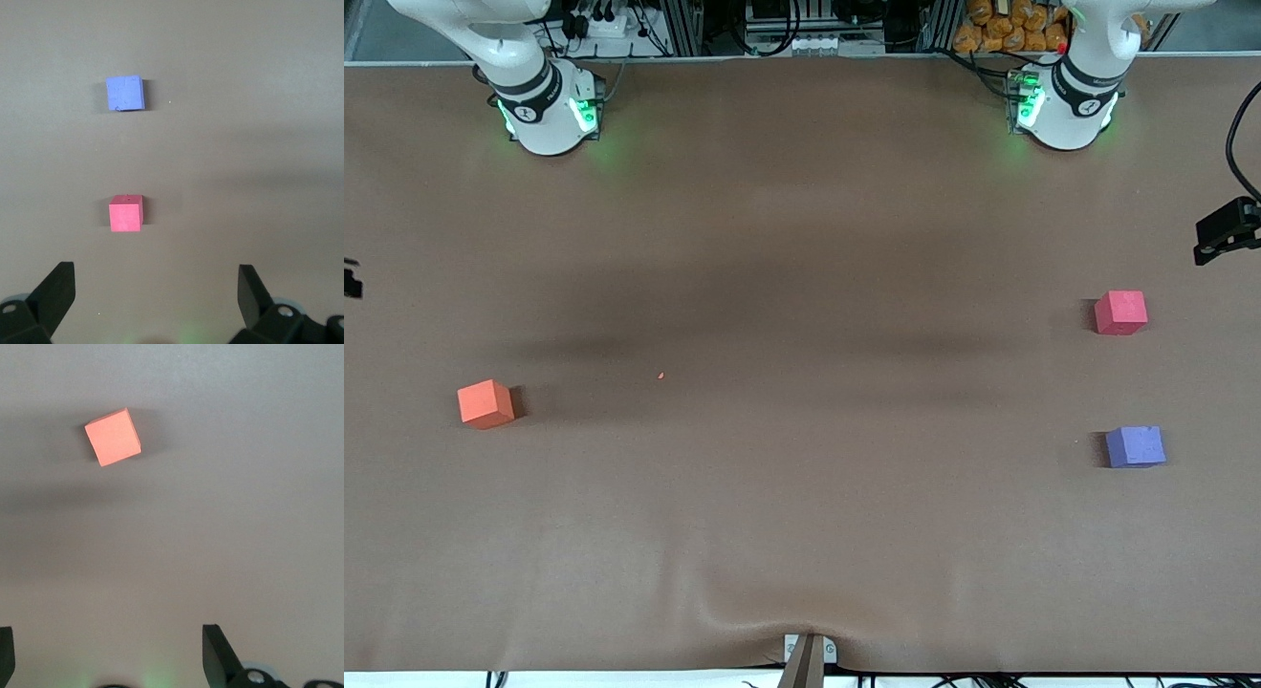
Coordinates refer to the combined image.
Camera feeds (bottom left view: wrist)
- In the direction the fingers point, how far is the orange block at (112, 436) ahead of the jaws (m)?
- 0.298 meters
